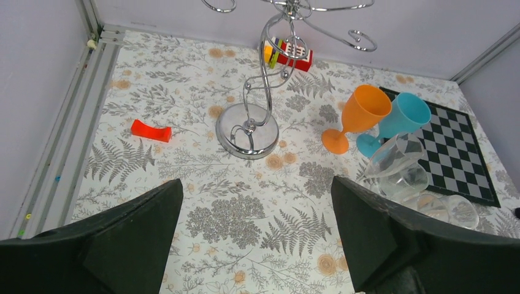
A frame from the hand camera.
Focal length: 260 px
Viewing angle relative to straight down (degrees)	33
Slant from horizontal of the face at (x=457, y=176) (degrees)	1
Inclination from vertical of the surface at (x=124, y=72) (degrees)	90
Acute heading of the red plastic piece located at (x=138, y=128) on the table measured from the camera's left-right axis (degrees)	6
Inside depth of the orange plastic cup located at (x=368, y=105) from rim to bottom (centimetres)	16.4
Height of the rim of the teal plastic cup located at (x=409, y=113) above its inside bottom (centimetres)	15.9
